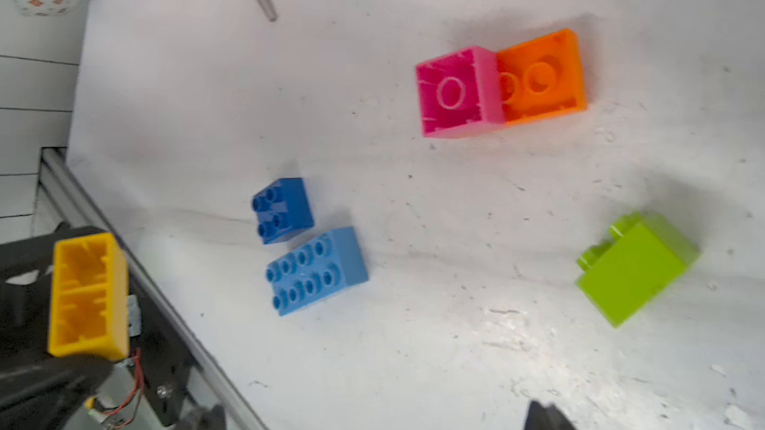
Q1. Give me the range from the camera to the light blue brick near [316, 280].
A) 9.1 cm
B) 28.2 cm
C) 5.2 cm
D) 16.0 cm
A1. B

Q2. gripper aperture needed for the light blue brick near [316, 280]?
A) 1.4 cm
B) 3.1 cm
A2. B

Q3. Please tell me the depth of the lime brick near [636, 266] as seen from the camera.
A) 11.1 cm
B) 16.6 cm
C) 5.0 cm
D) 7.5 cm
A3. B

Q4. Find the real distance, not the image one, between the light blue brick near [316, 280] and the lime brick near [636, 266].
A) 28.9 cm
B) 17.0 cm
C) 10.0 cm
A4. B

